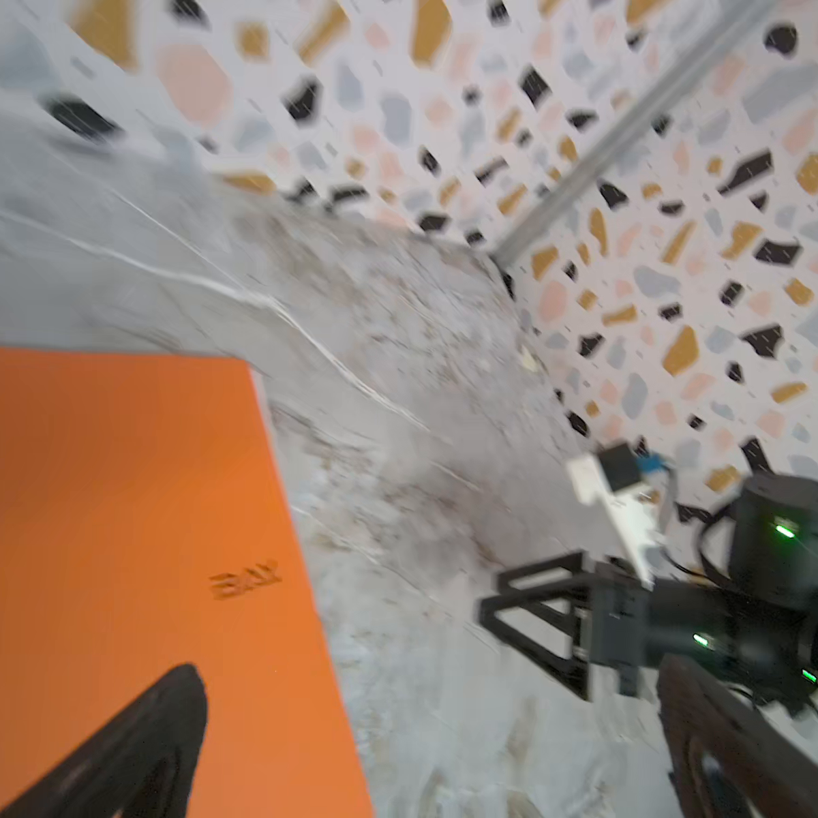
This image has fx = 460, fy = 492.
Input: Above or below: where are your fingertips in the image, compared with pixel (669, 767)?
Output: above
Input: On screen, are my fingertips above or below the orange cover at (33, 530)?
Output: below
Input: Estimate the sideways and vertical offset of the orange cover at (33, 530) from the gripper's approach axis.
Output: 19.9 centimetres to the left, 5.9 centimetres down
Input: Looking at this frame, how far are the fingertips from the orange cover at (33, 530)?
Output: 24.3 centimetres
